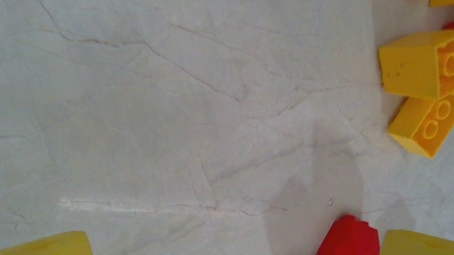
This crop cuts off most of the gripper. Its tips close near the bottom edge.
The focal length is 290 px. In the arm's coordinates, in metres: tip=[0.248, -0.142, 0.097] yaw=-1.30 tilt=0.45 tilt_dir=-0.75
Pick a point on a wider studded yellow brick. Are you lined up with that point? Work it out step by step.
Wider studded yellow brick: pixel (427, 65)
Where the gripper would land: (179, 169)
Error right in the picture ≈ 0.134 m
Error up in the picture ≈ 0.057 m
Picture right, in the arm's axes = (cos(yaw), sin(yaw)) = (cos(-1.30), sin(-1.30)) = (0.267, -0.964)
Picture up, in the arm's axes = (-sin(yaw), cos(yaw)) = (0.964, 0.267)
Move = error right · picture right + error up · picture up = 0.134 · (0.267, -0.964) + 0.057 · (0.964, 0.267) = (0.091, -0.114) m
Target = tip + move = (0.248, -0.142) + (0.091, -0.114) = (0.339, -0.256) m
Distance to move = √(0.091² + (-0.114)²) = 0.146 m
Lined up (within 0.02 m)? 0.146 ≥ 0.02, so no
